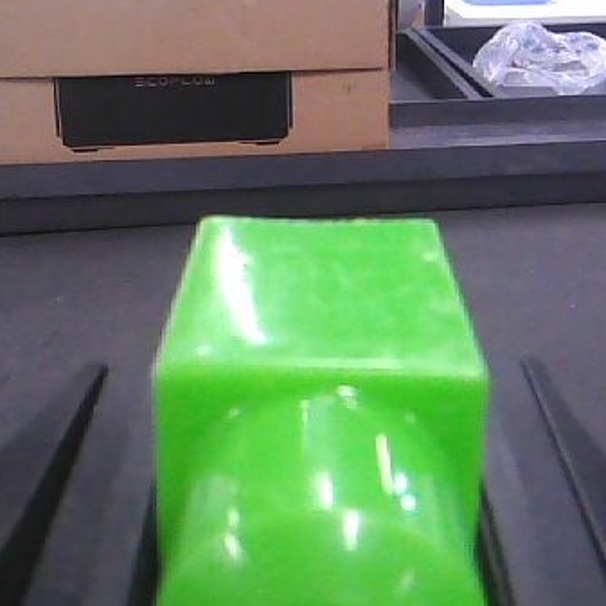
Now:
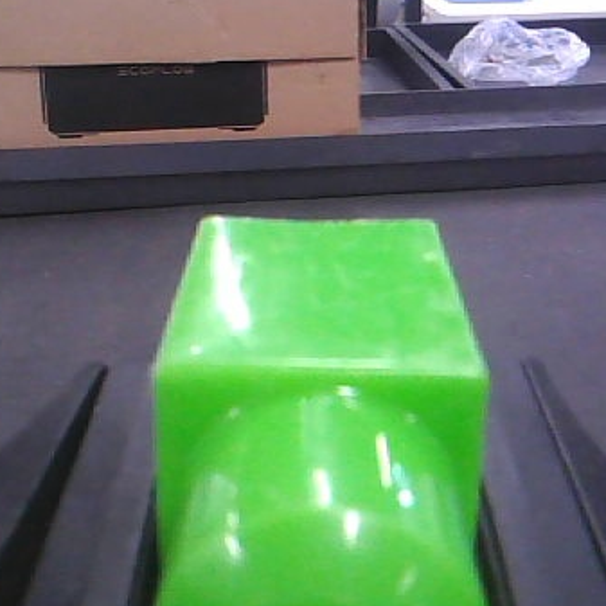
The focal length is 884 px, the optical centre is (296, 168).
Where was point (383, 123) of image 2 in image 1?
[410, 134]
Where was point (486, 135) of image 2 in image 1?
[521, 150]
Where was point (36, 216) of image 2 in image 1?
[49, 233]
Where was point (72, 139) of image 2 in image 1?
[87, 153]
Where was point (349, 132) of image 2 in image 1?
[378, 146]
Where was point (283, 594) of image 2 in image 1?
moved
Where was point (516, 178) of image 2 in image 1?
[552, 195]
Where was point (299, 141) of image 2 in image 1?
[324, 155]
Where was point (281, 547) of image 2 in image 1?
moved
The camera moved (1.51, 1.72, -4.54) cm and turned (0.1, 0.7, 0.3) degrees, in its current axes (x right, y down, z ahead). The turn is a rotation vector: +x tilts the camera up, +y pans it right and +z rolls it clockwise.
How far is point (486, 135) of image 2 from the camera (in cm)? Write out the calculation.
In image 1: (521, 150)
Lens distortion: small
Without the rotation = (521, 150) rotated by (-0.1, -0.7, -0.3) degrees = (509, 150)
Parallax in x = 509 − 486 = 23 px
Pixels from centre = 509 − 296 = 213 px
Depth = (focal length × move right − pixels from centre × move ahead) ÷ parallax = (884 × 1.51 − 213 × (-4.54)) ÷ 23 = (1334.84 − (-967.02)) ÷ 23 = 2301.86 ÷ 23 = 100.1 cm
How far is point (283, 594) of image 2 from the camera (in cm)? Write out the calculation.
In image 1: it moved, so can't triangulate
Estimated depth ≈ 7.5 cm
